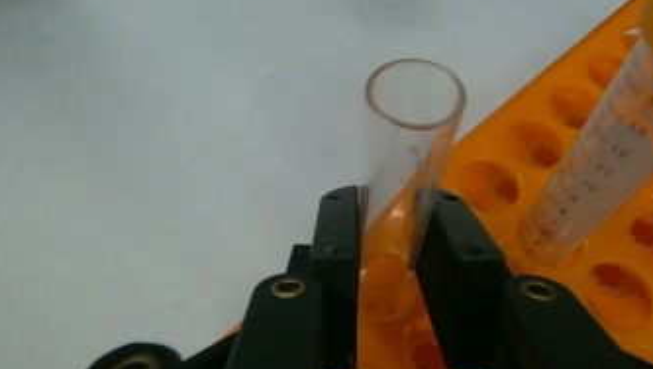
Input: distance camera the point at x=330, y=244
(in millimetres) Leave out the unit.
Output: 76
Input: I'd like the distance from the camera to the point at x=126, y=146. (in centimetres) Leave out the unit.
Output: 20.4
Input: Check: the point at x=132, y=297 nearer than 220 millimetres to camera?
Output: Yep.
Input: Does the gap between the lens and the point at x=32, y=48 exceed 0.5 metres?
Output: Nope.
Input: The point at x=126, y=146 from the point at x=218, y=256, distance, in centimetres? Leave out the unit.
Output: 7.5
